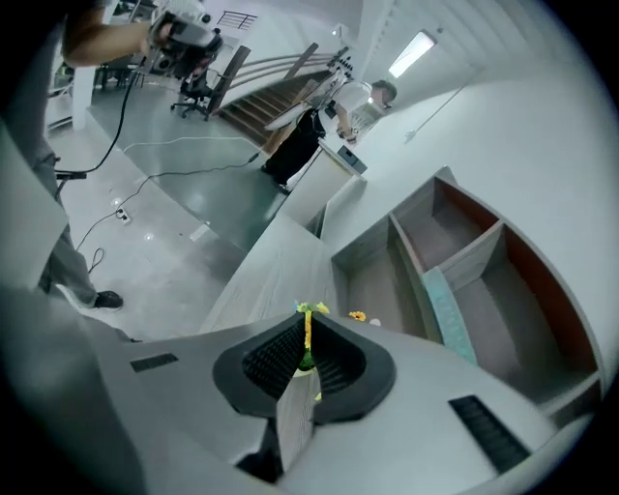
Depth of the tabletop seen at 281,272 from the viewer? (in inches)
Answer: The camera is separated from the tabletop seen at 281,272 by 18.3 inches.
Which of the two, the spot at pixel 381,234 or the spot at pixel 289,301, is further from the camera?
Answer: Comparing how far the spot at pixel 381,234 and the spot at pixel 289,301 are from the camera, the farther is the spot at pixel 381,234.
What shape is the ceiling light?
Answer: It is a long, narrow rectangle.
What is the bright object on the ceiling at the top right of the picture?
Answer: A ceiling light
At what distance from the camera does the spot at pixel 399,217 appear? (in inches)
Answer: The z-distance from the camera to the spot at pixel 399,217 is 19.9 inches.
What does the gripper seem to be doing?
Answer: It seems to be reaching for or holding something with yellow flowers and a green part.
